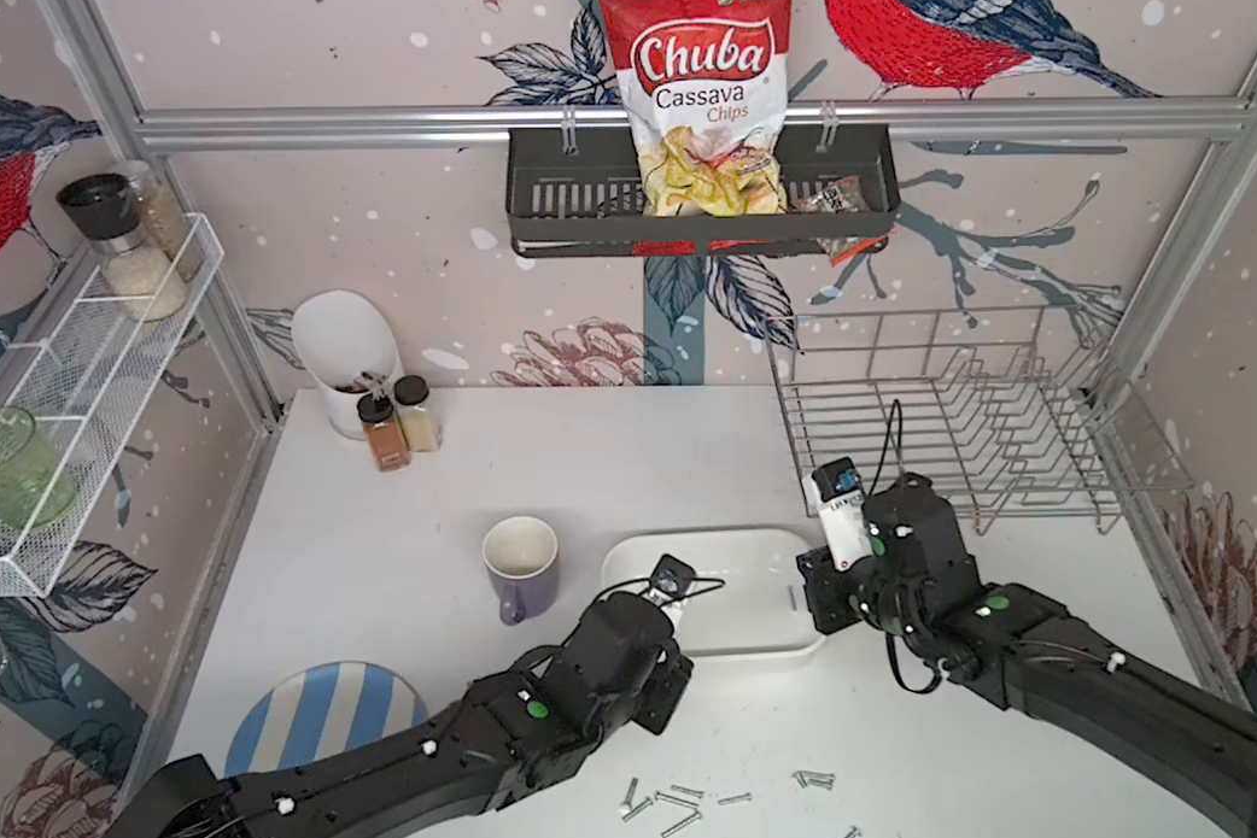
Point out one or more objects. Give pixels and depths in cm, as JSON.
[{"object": "orange spice bottle", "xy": [391, 447], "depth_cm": 113.0}, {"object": "black lid spice jar", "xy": [106, 209], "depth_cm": 79.9}, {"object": "black wire basket", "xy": [568, 197], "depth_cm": 95.3}, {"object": "yellow spice bottle", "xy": [424, 429], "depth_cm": 114.7}, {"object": "white utensil holder", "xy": [351, 345], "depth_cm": 112.9}]
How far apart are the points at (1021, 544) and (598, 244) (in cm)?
62.9
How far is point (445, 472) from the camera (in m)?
1.175
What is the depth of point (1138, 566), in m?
1.067
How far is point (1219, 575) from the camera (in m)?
1.042
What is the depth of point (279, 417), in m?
1.259
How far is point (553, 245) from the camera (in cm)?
92.2
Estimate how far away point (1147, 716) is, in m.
0.516
